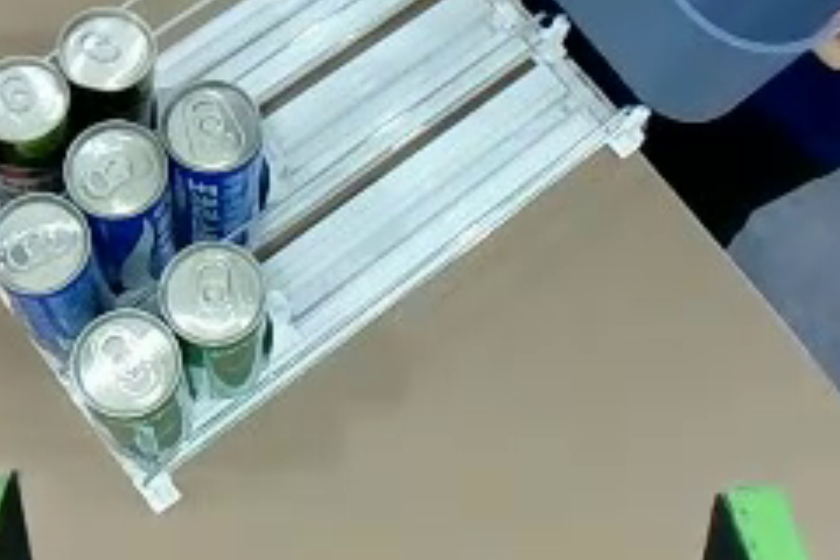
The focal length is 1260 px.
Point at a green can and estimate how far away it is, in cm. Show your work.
Position in the image: (211, 288)
Edges: (168, 327), (268, 313)
Size in the image = √((268 - 168)² + (327 - 313)²) = 101 px
Actual size ≈ 4.8 cm
Distance = focal length · actual size / size in the image = 1260 · 4.8 / 101 = 59.9 cm
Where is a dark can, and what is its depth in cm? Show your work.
Position in the image: (117, 162)
Edges: (86, 212), (169, 202)
Size in the image = √((169 - 86)² + (212 - 202)²) = 84 px
Actual size ≈ 4.1 cm
Distance = focal length · actual size / size in the image = 1260 · 4.1 / 84 = 61.5 cm
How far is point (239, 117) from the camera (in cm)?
63.1
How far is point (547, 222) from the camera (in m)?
0.768
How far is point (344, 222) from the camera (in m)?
0.756
